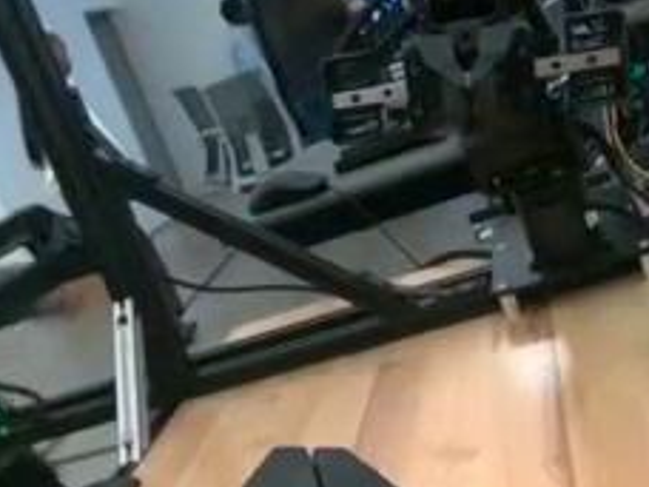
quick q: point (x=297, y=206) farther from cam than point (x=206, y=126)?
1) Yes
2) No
2) No
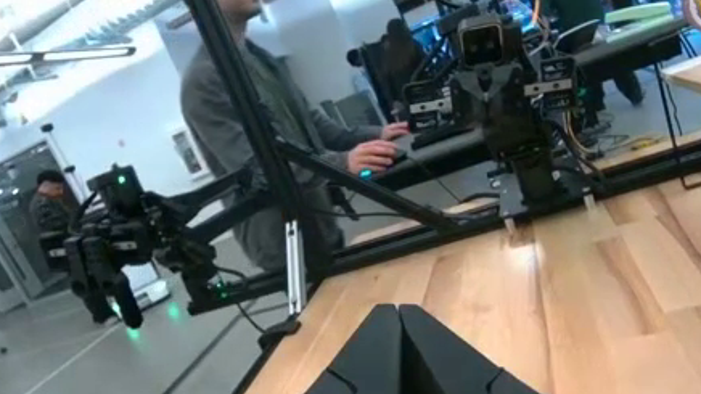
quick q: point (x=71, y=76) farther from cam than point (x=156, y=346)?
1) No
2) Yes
2) Yes
